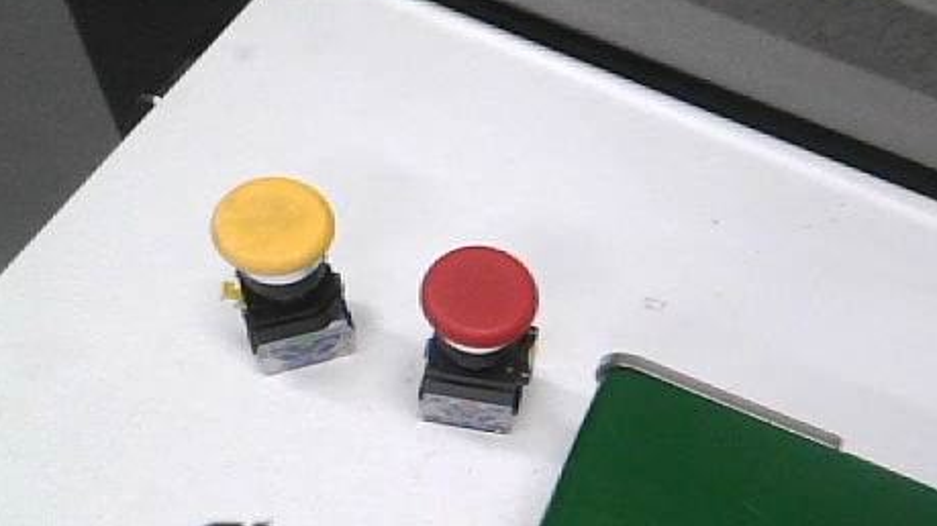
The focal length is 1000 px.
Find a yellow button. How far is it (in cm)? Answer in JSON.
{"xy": [274, 225], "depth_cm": 32.0}
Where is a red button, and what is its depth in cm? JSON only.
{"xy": [478, 294], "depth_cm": 32.0}
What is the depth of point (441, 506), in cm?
35.9
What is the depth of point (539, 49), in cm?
48.1
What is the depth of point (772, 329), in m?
0.420
